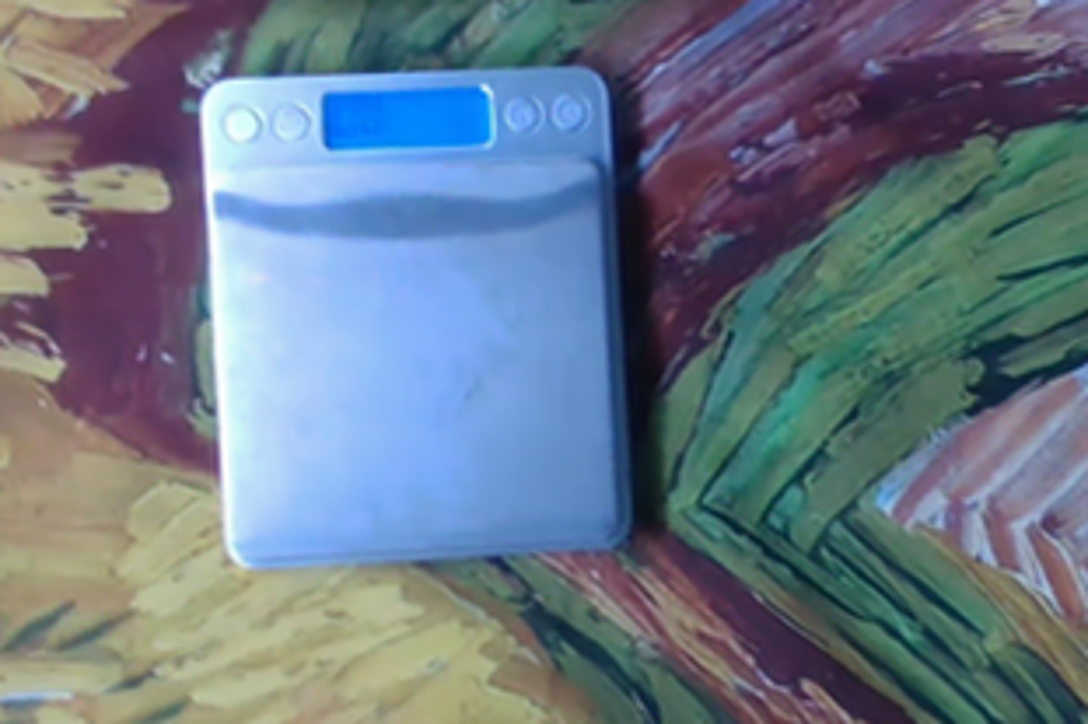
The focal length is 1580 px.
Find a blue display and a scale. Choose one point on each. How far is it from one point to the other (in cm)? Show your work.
Blue display: pixel (428, 117), depth ~ 39.8 cm
Scale: pixel (414, 239), depth ~ 39.5 cm
Offset in the image plane ~ 3.1 cm
Depth offset = 39.8 - 39.5 = 0.3 cm
Distance = sqrt(offset in the image plane**2 + depth offset**2) = sqrt(3.1**2 + 0.3**2) = 3.1 cm
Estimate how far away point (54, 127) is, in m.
0.40
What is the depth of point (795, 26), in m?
0.41
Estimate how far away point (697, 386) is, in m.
0.41
